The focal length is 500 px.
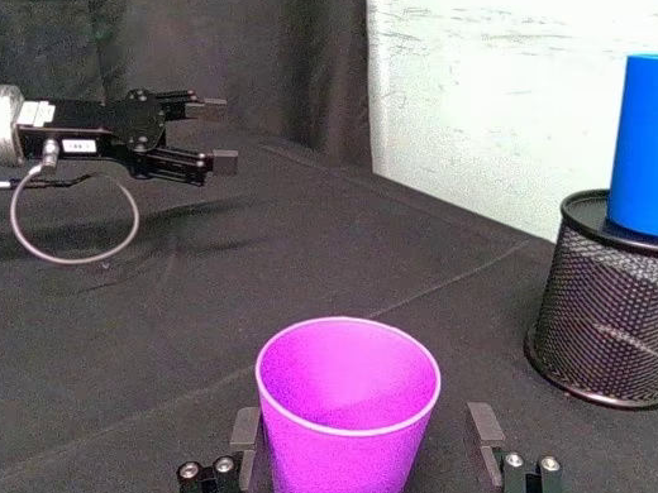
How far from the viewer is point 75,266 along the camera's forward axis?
1.341ft

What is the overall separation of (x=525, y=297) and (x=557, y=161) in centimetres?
43.6

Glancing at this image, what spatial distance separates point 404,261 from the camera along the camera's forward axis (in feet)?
1.42

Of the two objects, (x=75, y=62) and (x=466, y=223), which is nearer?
(x=466, y=223)

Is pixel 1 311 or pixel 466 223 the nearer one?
pixel 1 311

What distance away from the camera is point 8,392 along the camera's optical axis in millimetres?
274

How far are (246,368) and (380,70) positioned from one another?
2.824 ft

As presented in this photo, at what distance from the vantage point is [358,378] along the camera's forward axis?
0.695ft

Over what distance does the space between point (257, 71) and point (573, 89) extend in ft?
1.69

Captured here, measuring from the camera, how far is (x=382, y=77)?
1.02 meters

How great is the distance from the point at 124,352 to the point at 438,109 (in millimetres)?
755

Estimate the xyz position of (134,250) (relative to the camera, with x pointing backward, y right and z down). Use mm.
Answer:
(-439, -171, 4)

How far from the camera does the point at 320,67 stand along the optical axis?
94.8cm

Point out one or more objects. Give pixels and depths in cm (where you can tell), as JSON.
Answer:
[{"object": "black tablecloth", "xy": [115, 335], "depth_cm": 32.5}, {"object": "black wire-mesh pen holder", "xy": [623, 310]}, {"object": "tapered purple plastic tumbler", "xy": [348, 440], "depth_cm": 14.5}]

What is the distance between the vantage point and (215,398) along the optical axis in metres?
0.27

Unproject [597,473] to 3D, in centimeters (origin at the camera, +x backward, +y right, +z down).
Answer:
(-23.1, 12.7, 10.7)

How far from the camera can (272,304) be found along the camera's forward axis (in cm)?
36.3

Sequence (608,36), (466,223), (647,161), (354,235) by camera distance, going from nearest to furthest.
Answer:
1. (647,161)
2. (354,235)
3. (466,223)
4. (608,36)
